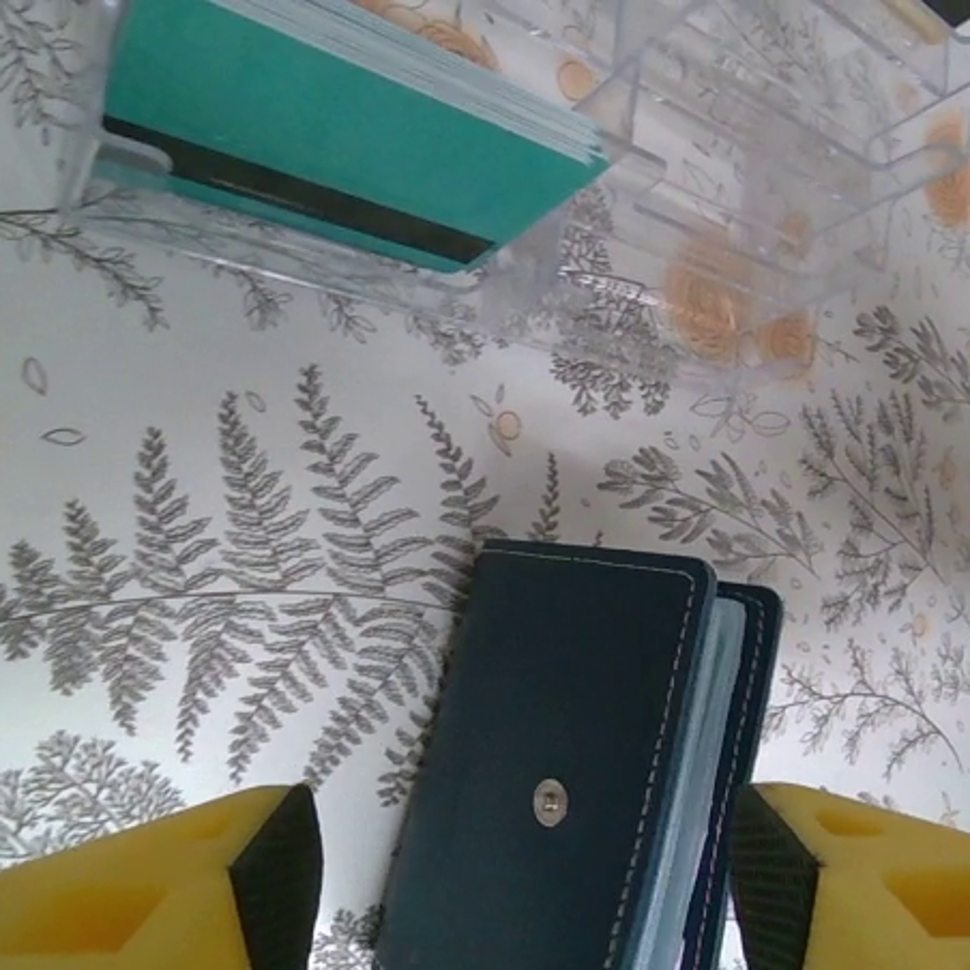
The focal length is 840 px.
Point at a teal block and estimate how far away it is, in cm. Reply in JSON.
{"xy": [333, 129], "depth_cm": 15.1}
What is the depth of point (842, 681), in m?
0.312
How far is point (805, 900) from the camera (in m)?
0.070
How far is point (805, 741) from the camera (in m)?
0.299
